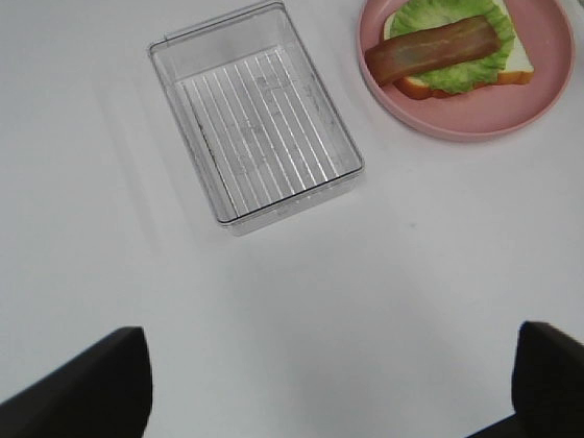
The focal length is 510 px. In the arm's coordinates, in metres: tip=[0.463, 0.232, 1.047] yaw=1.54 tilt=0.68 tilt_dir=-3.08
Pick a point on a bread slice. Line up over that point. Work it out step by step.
Bread slice: at (517, 73)
Going straight down, the gripper lands at: (349, 385)
Error right in the image: about 0.161 m
Error up in the image: about 0.286 m
Image right, in the arm's axes = (cos(yaw), sin(yaw)) = (cos(1.54), sin(1.54)) = (0.031, 1.000)
Image up, in the arm's axes = (-sin(yaw), cos(yaw)) = (-1.000, 0.031)
Move = error right * image right + error up * image up = 0.161 * (0.031, 1.000) + 0.286 * (-1.000, 0.031) = (-0.281, 0.170) m
New position = tip + move = (0.463, 0.232) + (-0.281, 0.170) = (0.182, 0.402) m
Distance to move = sqrt((-0.281)^2 + 0.170^2) = 0.328 m
Lined up already (within 0.02 m)? 0.328 >= 0.02, so no
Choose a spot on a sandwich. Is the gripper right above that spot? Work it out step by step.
Sandwich: at (443, 47)
Going straight down, the gripper lands at: (349, 385)
Error right in the image: about 0.091 m
Error up in the image: about 0.305 m
Image right, in the arm's axes = (cos(yaw), sin(yaw)) = (cos(1.54), sin(1.54)) = (0.031, 1.000)
Image up, in the arm's axes = (-sin(yaw), cos(yaw)) = (-1.000, 0.031)
Move = error right * image right + error up * image up = 0.091 * (0.031, 1.000) + 0.305 * (-1.000, 0.031) = (-0.302, 0.100) m
New position = tip + move = (0.463, 0.232) + (-0.302, 0.100) = (0.161, 0.332) m
Distance to move = sqrt((-0.302)^2 + 0.100^2) = 0.318 m
Lined up (within 0.02 m)? 0.318 >= 0.02, so no
